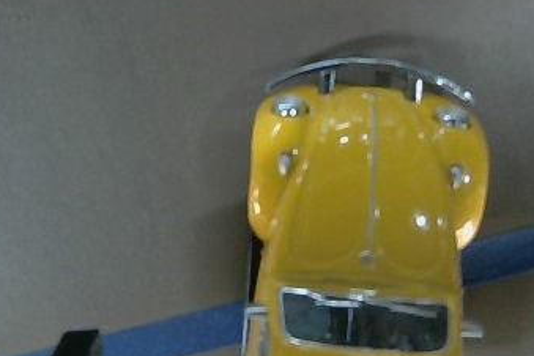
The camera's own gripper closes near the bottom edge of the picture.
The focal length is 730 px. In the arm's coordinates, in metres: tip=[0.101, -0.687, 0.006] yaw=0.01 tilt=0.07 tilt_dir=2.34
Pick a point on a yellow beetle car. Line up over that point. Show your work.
Yellow beetle car: at (370, 147)
Going straight down, the gripper lands at: (320, 348)
Gap right in the picture ≈ 0.010 m
Gap up in the picture ≈ 0.047 m
Picture right, in the arm's axes = (cos(yaw), sin(yaw)) = (cos(0.01), sin(0.01)) = (1.000, 0.010)
Picture up, in the arm's axes = (-sin(yaw), cos(yaw)) = (-0.010, 1.000)
Move = gap right × picture right + gap up × picture up = 0.010 × (1.000, 0.010) + 0.047 × (-0.010, 1.000) = (0.010, 0.047) m
Target = tip + move = (0.101, -0.687) + (0.010, 0.047) = (0.111, -0.640) m
Length of the move = √(0.010² + 0.047²) = 0.048 m
Lined up before the move (within 0.02 m)? 0.048 ≥ 0.02, so no
